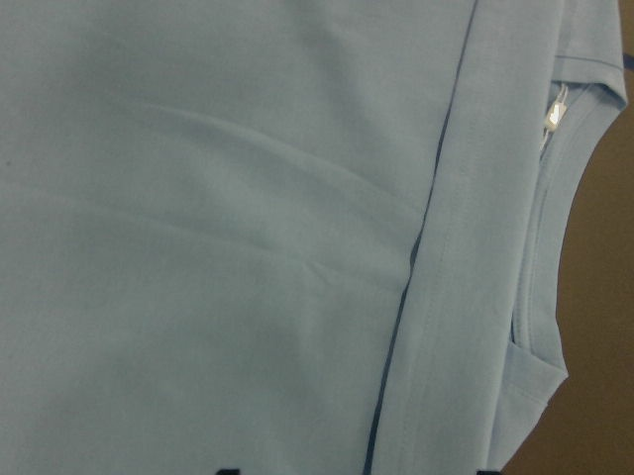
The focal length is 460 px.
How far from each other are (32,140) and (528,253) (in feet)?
0.778

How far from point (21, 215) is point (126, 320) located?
2.45 inches

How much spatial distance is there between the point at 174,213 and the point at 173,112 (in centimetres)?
4.8

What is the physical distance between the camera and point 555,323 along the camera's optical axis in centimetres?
22.6

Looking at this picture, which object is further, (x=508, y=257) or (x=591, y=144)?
(x=591, y=144)

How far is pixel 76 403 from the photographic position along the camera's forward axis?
17.9cm

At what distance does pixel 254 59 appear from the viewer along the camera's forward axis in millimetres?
225

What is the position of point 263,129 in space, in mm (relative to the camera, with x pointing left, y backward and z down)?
(26, -219, -51)

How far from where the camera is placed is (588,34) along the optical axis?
0.269 meters

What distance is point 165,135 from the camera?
20.9 centimetres

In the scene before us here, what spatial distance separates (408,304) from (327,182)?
69 mm

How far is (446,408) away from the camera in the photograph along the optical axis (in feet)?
0.665

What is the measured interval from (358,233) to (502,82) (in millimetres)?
119

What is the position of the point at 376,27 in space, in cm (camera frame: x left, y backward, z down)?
(-3.1, -24.3, -11.1)

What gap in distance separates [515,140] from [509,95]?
0.087ft

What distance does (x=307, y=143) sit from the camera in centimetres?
22.1

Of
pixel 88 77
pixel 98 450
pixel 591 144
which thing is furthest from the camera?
pixel 591 144

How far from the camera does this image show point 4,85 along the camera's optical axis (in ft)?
0.659

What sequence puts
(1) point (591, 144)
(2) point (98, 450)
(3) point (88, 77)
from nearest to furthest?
1. (2) point (98, 450)
2. (3) point (88, 77)
3. (1) point (591, 144)

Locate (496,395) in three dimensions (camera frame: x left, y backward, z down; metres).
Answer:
(-0.081, -0.208, 0.072)

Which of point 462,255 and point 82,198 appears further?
point 462,255

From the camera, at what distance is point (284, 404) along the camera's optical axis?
7.60 inches

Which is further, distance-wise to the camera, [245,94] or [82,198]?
[245,94]
